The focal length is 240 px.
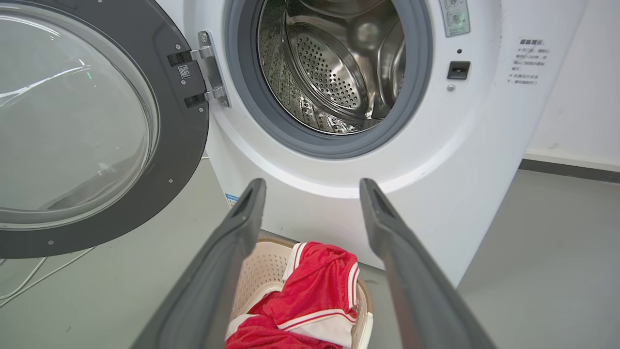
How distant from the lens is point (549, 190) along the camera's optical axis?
0.76m

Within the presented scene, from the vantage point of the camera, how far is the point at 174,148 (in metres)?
0.44

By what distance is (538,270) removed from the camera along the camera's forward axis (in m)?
0.56

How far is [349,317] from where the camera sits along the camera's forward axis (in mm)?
466

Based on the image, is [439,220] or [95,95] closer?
[95,95]

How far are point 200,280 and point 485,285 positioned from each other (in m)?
0.70

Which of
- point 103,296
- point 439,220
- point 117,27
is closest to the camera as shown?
point 117,27

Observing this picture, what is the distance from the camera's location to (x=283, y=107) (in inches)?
21.06

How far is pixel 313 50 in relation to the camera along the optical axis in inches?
29.14

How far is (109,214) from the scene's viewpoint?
0.41 meters

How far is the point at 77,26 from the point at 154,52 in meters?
0.10

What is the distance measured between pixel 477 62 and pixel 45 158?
1.988ft

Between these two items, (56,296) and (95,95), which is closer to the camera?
(95,95)

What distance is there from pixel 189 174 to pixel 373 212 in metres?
0.48

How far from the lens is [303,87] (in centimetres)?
80.2

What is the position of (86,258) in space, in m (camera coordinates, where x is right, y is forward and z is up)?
(-0.708, 0.739, -0.276)

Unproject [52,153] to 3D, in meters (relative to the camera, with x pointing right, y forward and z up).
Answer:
(-0.379, 0.340, 0.028)

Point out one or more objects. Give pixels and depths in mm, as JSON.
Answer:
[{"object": "open door", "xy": [179, 135], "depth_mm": 443}, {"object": "machine", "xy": [465, 160], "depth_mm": 337}]
